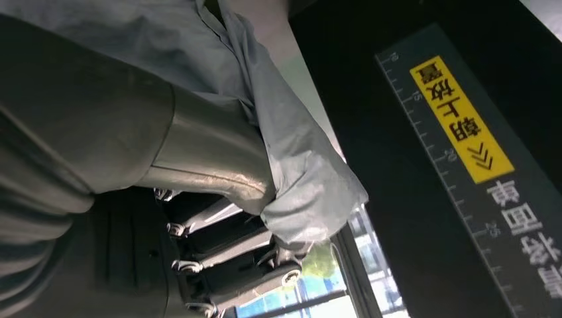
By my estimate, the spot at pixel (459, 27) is 22.5 cm from the camera.
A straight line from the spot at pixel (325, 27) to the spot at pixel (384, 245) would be 20.8 cm long.
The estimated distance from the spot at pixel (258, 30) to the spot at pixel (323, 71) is 10.4 cm.
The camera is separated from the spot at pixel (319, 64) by 26.8 cm.
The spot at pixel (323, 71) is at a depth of 26.4 cm.
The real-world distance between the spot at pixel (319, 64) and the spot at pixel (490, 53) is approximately 13.3 cm.
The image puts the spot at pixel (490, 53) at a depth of 21.0 cm.
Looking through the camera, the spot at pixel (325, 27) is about 27.8 cm away.
